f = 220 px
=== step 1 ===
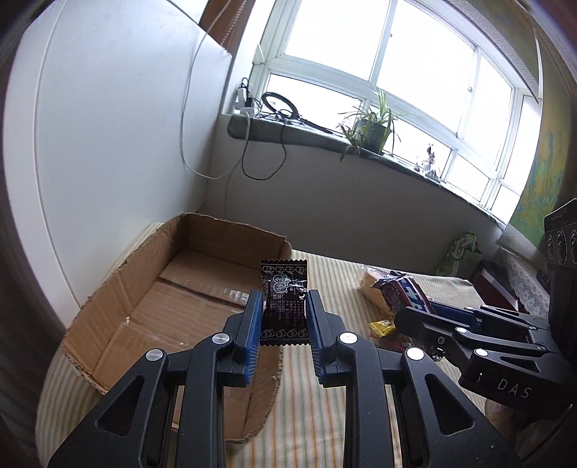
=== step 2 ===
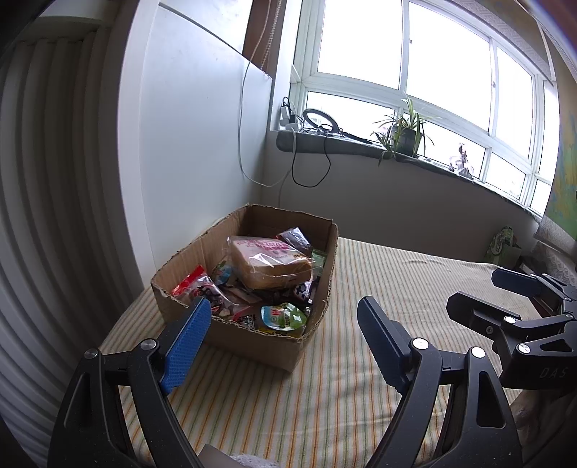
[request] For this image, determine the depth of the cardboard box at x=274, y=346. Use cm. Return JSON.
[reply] {"value_cm": 16.7}
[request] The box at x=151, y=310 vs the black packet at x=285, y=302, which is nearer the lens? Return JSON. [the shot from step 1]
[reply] {"value": "black packet"}
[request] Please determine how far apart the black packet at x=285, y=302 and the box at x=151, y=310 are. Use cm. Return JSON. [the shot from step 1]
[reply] {"value_cm": 18.9}
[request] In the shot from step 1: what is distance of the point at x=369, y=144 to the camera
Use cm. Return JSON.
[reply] {"value_cm": 67.5}
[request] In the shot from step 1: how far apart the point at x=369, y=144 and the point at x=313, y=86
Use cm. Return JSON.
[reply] {"value_cm": 83.7}
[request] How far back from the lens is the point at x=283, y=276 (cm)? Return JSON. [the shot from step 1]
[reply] {"value_cm": 12.8}
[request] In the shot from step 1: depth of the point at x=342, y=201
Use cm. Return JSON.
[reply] {"value_cm": 75.7}
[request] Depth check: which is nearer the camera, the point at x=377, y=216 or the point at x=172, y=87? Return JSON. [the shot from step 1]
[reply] {"value": "point at x=172, y=87"}
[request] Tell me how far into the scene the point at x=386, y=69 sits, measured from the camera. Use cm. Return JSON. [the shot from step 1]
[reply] {"value_cm": 107.1}
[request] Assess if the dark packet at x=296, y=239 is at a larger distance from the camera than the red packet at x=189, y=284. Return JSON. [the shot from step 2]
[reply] {"value": true}
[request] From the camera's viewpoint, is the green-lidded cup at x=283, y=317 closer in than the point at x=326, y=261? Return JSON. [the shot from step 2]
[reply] {"value": true}
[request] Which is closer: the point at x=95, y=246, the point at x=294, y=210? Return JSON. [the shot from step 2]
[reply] {"value": "point at x=95, y=246"}
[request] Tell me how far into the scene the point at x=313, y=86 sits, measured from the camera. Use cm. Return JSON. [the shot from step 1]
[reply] {"value_cm": 117.6}
